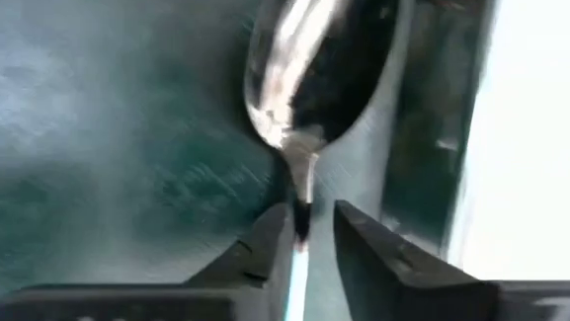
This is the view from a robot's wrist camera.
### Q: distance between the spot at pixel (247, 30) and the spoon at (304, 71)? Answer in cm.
2.0 centimetres

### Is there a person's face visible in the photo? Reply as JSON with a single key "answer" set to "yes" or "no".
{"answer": "no"}

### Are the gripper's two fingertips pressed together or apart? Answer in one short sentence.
The two fingertips are apart, with a gap between them.

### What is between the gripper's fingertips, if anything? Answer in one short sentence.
The handle of a shiny metal spoon is between the fingertips.

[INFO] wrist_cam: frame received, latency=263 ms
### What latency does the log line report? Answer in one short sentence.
The log line reports a latency of 263 ms.

